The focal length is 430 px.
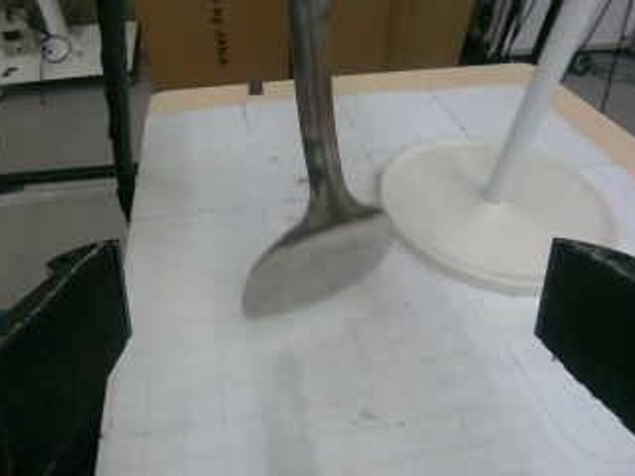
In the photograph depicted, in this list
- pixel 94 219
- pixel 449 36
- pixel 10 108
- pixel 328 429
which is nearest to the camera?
pixel 328 429

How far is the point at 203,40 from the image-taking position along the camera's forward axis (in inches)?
72.71

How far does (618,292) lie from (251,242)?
31.6 cm

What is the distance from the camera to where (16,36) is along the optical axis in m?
1.988

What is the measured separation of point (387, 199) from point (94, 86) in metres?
2.042

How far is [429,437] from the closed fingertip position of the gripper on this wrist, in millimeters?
198

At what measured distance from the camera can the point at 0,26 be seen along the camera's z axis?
6.427 ft

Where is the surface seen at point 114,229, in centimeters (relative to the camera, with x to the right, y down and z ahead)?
(-63.4, -2.8, 129.7)

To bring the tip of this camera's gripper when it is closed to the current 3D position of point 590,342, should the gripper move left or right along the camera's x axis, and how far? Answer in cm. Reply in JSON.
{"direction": "right", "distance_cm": 4.9}

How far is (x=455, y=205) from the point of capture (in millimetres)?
403

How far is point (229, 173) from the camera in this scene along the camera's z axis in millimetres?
444

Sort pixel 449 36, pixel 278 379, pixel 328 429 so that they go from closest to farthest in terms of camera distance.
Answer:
pixel 328 429, pixel 278 379, pixel 449 36

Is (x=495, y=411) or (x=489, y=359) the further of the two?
(x=489, y=359)

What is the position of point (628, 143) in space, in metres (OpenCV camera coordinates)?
(0.357, -0.109, 0.523)

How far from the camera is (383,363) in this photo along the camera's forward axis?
29.5 centimetres

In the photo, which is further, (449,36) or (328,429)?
(449,36)

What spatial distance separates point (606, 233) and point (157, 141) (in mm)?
453

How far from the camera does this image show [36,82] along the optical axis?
195.3 centimetres

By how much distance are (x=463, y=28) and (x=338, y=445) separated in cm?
224.0

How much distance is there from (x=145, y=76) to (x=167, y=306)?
6.940 feet

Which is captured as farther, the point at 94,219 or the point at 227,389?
the point at 94,219

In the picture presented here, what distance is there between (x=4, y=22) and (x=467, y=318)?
258.1 cm

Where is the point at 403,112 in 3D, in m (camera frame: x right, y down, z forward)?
(0.107, -0.158, 0.551)

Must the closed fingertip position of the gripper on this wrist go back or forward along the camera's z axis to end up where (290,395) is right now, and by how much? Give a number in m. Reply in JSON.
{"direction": "forward", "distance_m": 0.162}

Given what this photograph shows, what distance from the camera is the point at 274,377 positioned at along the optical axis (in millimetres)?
283

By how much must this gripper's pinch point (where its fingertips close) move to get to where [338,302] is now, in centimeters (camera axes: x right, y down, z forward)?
(1.5, 4.3, 21.7)

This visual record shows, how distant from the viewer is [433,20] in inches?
79.56
